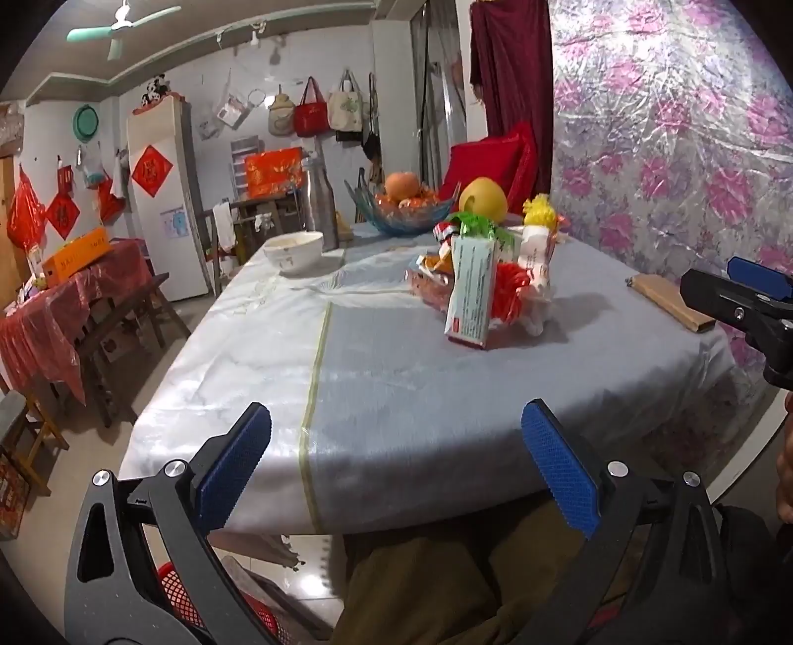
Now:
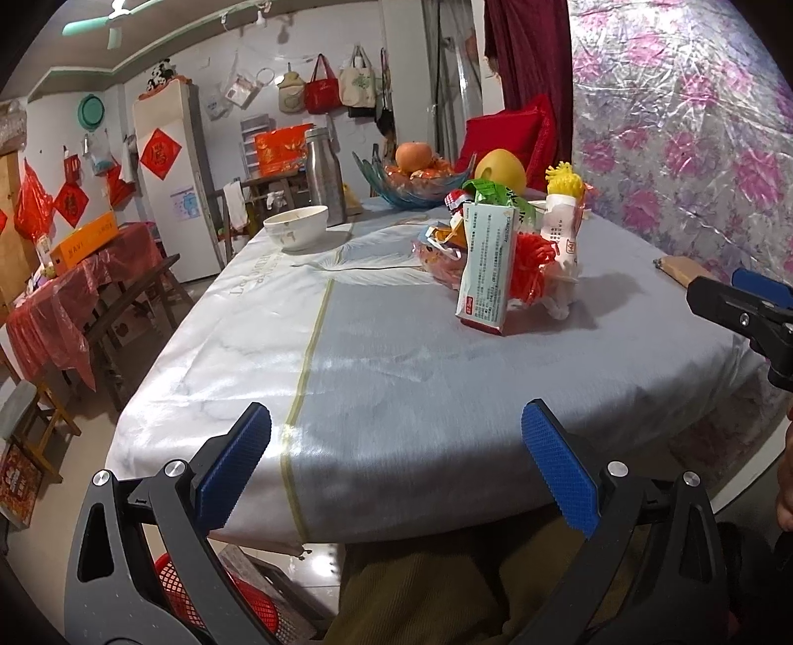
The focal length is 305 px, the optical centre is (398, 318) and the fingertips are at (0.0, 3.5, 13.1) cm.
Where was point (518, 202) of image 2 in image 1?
[499, 232]
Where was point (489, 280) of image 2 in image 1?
[473, 303]
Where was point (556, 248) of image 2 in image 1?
[531, 274]
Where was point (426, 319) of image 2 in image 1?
[419, 337]
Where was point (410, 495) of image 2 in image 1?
[411, 485]
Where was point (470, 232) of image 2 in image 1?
[456, 263]
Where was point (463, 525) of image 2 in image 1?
[458, 514]
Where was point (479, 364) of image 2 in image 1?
[465, 374]
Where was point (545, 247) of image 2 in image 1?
[521, 274]
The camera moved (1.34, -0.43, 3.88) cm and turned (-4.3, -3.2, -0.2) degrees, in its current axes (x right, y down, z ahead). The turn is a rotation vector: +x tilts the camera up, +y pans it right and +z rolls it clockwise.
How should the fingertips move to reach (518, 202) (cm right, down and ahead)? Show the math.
In image 1: (499, 232)
Lens distortion: too large to triangulate
Depth by eye ≈ 30.0 cm
Right of the camera ≈ 13.2 cm
Down from the camera ≈ -12.7 cm
From the fingertips = (right, down, depth) - fingertips = (13.2, -12.7, 30.0) - (0.0, 3.5, 13.1) = (13.2, -16.2, 16.9) cm
Between the fingers? no
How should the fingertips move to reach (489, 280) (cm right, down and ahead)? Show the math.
In image 1: (473, 303)
Lens distortion: small
Without the rotation = (473, 303) rotated by (4.3, 3.2, 0.2) degrees = (492, 280)
Parallax in x = 492 - 489 = 3 px, too small to triangulate
Depth by eye ≈ 23.2 cm
Right of the camera ≈ 7.2 cm
Down from the camera ≈ -3.0 cm
From the fingertips = (right, down, depth) - fingertips = (7.2, -3.0, 23.2) - (0.0, 3.5, 13.1) = (7.2, -6.5, 10.1) cm
Between the fingers? no
